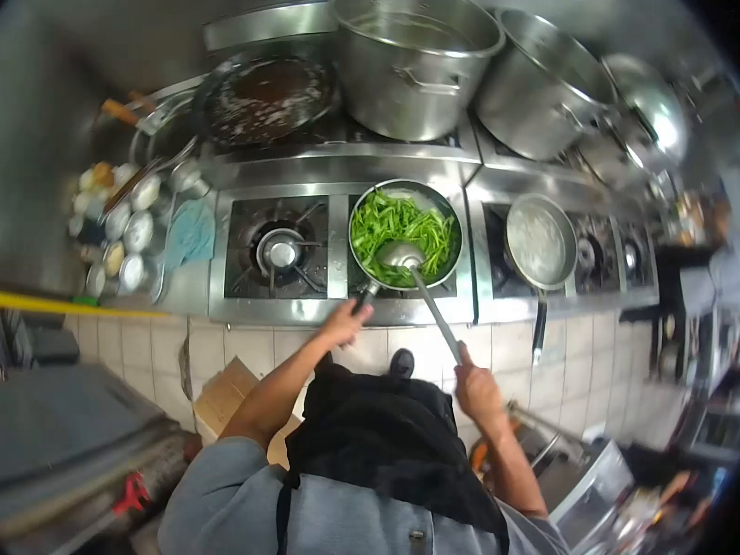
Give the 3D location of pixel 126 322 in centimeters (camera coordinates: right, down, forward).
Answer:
(-157.8, 30.3, 133.9)

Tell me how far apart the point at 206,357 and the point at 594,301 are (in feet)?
6.293

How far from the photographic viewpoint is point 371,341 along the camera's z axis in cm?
144.9

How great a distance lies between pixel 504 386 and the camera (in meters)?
1.453

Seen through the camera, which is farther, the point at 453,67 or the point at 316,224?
the point at 316,224

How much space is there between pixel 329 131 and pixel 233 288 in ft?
1.613

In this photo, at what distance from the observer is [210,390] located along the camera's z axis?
4.405 ft

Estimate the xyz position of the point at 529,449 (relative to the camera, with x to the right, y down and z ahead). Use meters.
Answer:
(0.832, 0.857, 1.079)

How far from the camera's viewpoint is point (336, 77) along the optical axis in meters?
0.575

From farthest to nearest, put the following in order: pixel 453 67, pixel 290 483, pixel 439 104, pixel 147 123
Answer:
1. pixel 147 123
2. pixel 439 104
3. pixel 453 67
4. pixel 290 483

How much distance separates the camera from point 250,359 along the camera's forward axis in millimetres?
1434

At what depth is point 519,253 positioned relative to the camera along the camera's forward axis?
0.747m

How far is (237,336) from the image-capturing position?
54.46 inches

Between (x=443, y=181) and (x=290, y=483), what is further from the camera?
(x=443, y=181)

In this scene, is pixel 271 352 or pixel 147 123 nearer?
pixel 147 123

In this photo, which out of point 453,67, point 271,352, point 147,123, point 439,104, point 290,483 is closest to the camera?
point 290,483

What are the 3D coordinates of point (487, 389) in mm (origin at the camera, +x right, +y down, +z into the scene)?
(205, 191, 434)

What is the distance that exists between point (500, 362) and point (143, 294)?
173.9 centimetres

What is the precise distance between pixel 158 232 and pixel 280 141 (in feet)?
1.564

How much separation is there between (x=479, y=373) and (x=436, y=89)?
51.6cm

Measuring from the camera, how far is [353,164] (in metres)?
0.810

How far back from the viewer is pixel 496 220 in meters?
0.814

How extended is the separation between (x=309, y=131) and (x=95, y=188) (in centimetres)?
73.7
